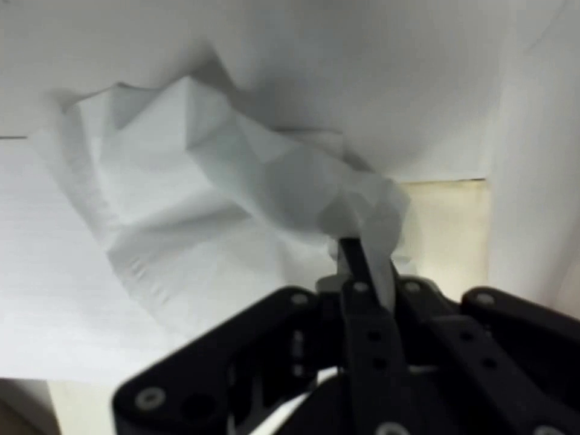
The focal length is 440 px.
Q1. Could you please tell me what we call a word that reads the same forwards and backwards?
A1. A palindrome

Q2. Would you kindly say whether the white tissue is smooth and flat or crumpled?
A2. The white tissue is crumpled.

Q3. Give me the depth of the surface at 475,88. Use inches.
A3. 6.8 inches

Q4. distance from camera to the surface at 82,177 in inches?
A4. 7.4 inches

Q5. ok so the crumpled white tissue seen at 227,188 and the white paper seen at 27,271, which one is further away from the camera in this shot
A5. The white paper

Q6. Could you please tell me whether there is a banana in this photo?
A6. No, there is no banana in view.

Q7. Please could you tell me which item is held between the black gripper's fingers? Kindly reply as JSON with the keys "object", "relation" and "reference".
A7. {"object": "white tissue", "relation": "between", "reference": "black gripper fingers"}

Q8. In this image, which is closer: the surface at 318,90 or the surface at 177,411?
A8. The surface at 177,411

